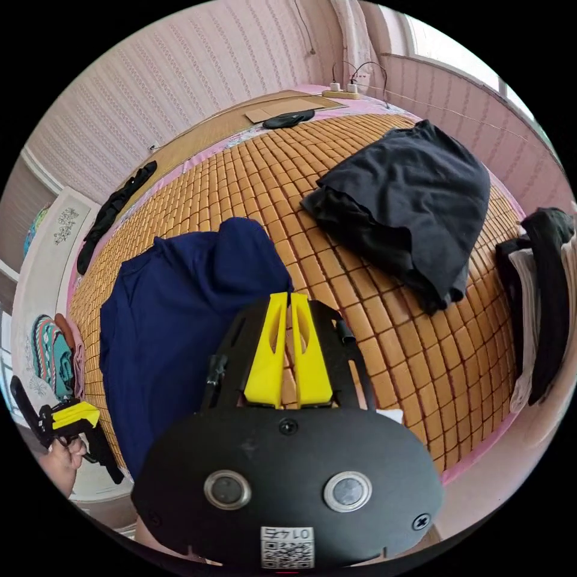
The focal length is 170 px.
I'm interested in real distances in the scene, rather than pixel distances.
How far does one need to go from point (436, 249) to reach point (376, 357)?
13.6 centimetres

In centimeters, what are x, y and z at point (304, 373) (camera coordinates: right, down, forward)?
(0.6, 3.3, 6.6)

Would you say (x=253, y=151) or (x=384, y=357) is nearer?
(x=384, y=357)

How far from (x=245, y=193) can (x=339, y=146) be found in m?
0.23

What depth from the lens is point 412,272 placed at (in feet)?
0.48

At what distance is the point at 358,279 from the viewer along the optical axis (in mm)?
184

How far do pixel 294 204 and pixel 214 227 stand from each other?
0.464ft

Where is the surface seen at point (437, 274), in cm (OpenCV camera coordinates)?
(15.1, -2.0, 13.2)

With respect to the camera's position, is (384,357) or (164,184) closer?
(384,357)

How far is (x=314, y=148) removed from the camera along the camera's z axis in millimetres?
282

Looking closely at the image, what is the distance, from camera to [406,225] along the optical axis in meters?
0.14

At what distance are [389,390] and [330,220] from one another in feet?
0.67

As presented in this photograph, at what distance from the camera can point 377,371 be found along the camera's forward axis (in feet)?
0.49

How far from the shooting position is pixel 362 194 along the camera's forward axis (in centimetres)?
16.8

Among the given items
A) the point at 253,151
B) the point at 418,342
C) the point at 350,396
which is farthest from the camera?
the point at 253,151

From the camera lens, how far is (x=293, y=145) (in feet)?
0.99

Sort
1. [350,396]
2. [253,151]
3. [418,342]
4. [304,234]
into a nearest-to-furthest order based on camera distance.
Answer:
[350,396], [418,342], [304,234], [253,151]

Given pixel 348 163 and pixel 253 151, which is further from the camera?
pixel 253 151

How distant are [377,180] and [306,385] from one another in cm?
23.9

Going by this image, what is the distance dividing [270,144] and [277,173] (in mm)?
159

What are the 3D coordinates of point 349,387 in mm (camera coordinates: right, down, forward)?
(24, 38, 59)

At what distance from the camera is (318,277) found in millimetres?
196

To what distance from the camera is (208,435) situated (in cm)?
3.8
